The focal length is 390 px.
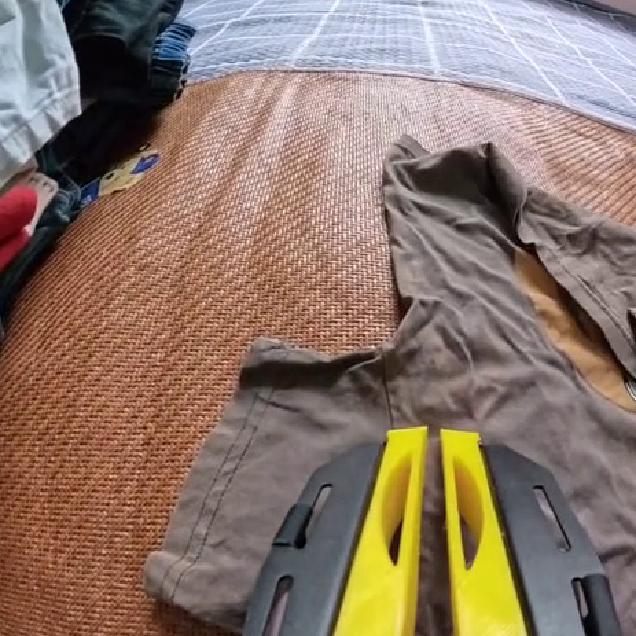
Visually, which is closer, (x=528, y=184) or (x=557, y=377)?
(x=557, y=377)

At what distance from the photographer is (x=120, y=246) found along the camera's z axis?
952 mm

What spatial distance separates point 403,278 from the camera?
81.7cm

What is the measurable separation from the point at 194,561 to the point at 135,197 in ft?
3.159

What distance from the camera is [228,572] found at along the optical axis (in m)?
0.494

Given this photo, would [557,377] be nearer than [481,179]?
Yes

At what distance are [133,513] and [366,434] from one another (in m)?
0.417

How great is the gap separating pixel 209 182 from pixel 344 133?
0.447 metres

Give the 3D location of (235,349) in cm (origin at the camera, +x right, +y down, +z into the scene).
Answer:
(-15.6, 5.4, 74.7)

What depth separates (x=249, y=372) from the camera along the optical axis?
2.296ft

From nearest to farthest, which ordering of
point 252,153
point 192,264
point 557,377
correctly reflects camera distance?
point 557,377 < point 192,264 < point 252,153

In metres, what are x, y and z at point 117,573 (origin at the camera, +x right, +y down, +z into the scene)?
(-0.358, 0.369, 0.513)

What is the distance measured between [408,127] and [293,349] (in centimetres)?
95.7

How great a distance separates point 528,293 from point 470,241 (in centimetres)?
19.3

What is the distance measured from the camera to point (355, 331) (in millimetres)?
752

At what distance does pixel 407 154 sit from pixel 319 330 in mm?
695

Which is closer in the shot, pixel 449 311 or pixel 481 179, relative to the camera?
pixel 449 311

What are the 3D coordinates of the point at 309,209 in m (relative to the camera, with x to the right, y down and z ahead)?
(-0.029, -0.271, 0.991)

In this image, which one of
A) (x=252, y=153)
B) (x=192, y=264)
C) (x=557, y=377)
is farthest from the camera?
(x=252, y=153)

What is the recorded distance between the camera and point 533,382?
25.61 inches

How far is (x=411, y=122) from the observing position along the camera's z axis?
128.9cm

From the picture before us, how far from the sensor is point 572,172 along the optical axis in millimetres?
1153

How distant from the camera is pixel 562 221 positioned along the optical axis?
0.959 metres
